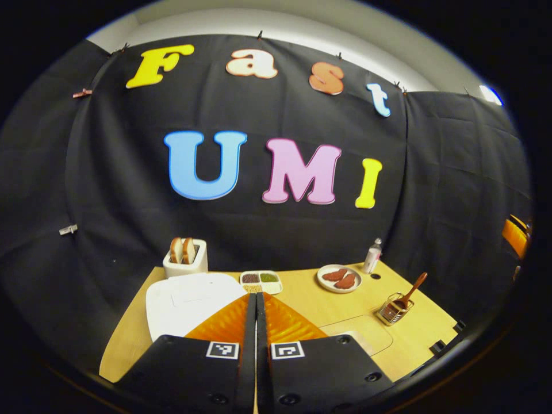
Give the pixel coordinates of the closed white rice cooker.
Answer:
[183,304]

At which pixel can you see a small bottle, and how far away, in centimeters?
(373,256), 75.7 centimeters

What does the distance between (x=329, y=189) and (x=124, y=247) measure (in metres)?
1.03

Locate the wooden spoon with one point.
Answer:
(414, 286)

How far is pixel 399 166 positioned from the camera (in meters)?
0.89

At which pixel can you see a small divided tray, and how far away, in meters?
(261, 280), 0.701 meters

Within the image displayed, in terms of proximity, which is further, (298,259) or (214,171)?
(298,259)

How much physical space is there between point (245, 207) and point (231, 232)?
0.14m

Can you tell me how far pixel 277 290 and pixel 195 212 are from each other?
48.7 centimetres

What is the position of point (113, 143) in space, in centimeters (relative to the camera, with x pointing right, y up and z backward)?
(-68.1, 32.5, -51.1)

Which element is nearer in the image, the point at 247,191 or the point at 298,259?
the point at 247,191

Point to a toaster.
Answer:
(185, 259)

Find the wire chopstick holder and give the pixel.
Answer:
(390,311)

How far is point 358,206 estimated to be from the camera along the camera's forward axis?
86.6 centimetres

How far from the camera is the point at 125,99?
473 millimetres

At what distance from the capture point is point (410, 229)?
0.88m

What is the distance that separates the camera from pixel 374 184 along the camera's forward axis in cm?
86.1

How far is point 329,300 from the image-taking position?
0.61m

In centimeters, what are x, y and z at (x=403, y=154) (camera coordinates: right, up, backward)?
(78.9, 36.4, -88.4)

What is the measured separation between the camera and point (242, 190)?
0.75 metres

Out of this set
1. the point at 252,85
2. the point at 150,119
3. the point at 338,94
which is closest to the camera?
the point at 150,119

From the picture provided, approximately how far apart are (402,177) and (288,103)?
2.654 ft

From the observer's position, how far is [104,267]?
0.58 metres
